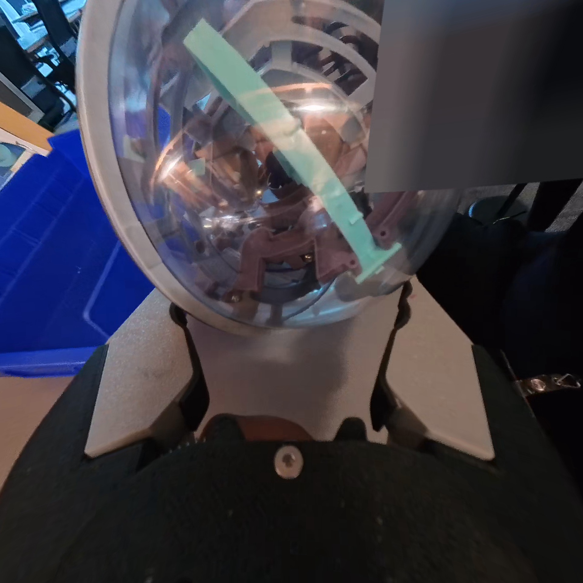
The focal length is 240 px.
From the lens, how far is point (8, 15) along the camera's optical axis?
4.04 meters

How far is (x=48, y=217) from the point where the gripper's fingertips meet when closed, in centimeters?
35.3

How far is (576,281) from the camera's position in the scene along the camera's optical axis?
0.26 metres

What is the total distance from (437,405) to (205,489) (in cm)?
5.8

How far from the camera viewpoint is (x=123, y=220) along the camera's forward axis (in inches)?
2.85

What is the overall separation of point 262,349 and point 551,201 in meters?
0.56

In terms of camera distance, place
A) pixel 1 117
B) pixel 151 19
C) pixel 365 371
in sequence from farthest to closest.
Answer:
1. pixel 1 117
2. pixel 365 371
3. pixel 151 19

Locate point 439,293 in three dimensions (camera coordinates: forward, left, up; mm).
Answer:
(354, -215, -3)

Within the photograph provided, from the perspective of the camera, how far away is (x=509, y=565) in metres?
0.04

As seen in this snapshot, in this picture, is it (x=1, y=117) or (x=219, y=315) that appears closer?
(x=219, y=315)

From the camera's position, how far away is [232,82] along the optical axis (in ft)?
0.22

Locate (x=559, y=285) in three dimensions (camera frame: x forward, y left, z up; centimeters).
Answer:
(27.2, -29.8, 0.6)

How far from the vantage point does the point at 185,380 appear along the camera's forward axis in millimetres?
70

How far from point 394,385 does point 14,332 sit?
38.2 centimetres

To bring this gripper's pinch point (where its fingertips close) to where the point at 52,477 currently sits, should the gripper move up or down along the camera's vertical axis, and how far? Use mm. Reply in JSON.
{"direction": "down", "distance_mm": 54}

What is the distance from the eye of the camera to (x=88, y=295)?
1.005ft

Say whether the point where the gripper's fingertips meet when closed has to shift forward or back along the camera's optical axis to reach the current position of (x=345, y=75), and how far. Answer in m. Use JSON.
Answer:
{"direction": "back", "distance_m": 0.078}

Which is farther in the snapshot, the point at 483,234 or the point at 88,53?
the point at 483,234

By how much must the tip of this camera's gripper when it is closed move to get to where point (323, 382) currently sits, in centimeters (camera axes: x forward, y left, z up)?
(4.1, -2.6, -8.7)

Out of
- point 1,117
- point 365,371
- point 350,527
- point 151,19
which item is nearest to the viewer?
point 350,527

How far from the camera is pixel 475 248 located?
372 millimetres

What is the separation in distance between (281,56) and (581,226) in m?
0.38

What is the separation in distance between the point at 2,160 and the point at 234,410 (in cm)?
43.6

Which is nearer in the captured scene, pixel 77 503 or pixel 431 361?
pixel 77 503

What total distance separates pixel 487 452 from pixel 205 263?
0.09m

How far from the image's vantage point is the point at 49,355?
0.676 feet

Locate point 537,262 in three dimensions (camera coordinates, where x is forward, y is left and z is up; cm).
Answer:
(31.6, -31.7, 3.7)
